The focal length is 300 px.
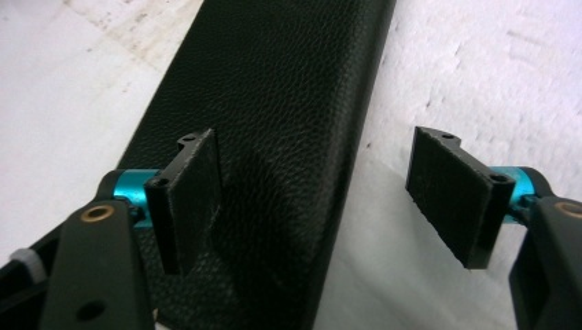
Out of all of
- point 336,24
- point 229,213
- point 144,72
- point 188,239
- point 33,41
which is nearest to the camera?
point 188,239

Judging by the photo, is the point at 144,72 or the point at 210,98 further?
the point at 144,72

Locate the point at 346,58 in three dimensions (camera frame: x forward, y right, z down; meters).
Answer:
(0.107, 0.020, -0.038)

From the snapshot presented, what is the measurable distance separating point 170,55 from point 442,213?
0.16 m

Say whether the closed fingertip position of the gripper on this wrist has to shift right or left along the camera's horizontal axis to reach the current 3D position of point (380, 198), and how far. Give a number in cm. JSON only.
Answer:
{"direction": "right", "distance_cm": 2.2}

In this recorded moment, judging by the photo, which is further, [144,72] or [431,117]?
[144,72]

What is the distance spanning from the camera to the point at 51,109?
0.19 metres

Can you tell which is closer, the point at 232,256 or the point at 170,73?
the point at 232,256

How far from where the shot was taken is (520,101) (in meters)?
0.10

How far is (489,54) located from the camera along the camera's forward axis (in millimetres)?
113

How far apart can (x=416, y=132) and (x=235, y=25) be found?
3.67 inches

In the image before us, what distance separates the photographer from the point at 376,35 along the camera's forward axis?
0.11 metres

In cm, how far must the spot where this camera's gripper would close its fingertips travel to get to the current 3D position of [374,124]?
3.2

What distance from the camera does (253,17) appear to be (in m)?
0.13

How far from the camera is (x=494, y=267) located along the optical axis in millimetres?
86

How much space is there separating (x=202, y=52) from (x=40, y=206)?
0.384ft

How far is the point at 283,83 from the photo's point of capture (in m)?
0.11

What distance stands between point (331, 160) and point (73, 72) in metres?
0.20

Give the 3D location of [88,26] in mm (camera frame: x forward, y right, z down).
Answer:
(212, -145, -99)

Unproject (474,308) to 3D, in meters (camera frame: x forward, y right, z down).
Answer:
(0.084, 0.052, 0.041)

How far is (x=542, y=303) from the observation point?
0.06 m

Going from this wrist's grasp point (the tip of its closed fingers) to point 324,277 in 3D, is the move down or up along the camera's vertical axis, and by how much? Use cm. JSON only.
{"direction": "down", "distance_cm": 2.8}

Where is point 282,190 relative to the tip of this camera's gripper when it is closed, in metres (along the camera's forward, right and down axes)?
(-0.018, -0.012, 0.002)

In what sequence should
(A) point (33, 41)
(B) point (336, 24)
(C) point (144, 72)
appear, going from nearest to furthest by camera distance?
(B) point (336, 24) → (C) point (144, 72) → (A) point (33, 41)

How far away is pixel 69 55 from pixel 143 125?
5.29 inches

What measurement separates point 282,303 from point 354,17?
0.336 ft

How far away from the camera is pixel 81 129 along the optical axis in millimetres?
168
